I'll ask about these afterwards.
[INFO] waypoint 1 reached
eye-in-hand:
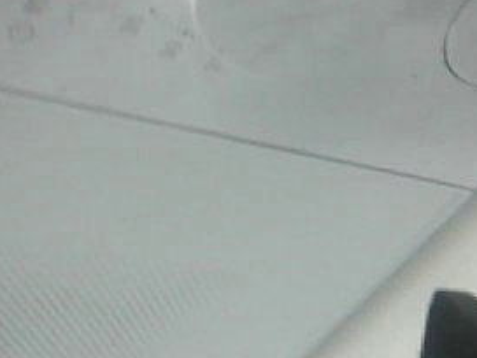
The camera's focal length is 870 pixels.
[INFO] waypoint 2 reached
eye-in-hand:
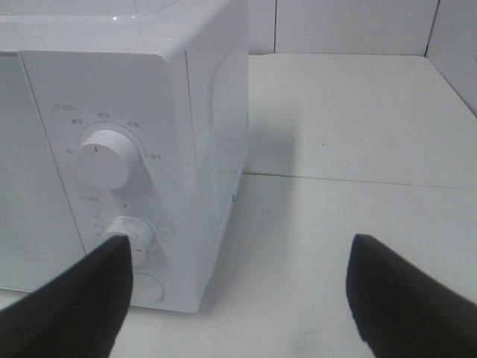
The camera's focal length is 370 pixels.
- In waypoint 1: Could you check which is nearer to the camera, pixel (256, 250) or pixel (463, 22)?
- Of pixel (256, 250) and pixel (463, 22), the lower depth value goes to pixel (463, 22).
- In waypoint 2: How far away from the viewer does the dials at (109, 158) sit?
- The picture puts the dials at (109, 158) at a depth of 9 inches.
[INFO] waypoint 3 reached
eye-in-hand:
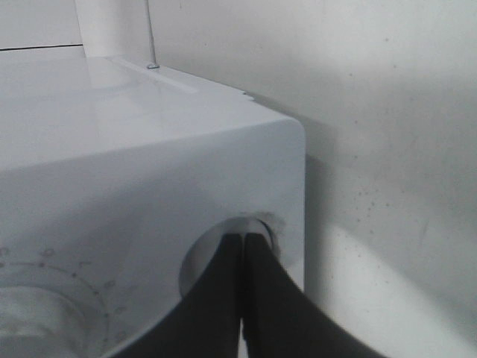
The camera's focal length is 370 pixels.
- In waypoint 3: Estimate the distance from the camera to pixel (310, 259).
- The distance between the lens and pixel (310, 259) is 6 inches.
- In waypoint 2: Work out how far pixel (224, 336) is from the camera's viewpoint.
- The range from the camera to pixel (224, 336) is 13 inches.
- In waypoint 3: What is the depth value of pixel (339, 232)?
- The camera sees pixel (339, 232) at a depth of 6 inches.
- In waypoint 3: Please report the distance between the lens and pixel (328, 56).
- In camera coordinates, pixel (328, 56) has a depth of 5 inches.
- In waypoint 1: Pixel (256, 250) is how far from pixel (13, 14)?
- A string stretched from pixel (13, 14) to pixel (256, 250) would measure 4 inches.
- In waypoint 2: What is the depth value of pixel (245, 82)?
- The distance between the camera and pixel (245, 82) comes out to 20 inches.
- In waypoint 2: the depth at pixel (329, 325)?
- Pixel (329, 325) lies at roughly 14 inches from the camera.
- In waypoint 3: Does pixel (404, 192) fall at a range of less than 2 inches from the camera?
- no
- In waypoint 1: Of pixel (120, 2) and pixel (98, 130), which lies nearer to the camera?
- Comparing how far pixel (120, 2) and pixel (98, 130) are from the camera, the nearer is pixel (120, 2).
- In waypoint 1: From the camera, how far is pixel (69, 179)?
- The distance between the camera and pixel (69, 179) comes out to 7 inches.
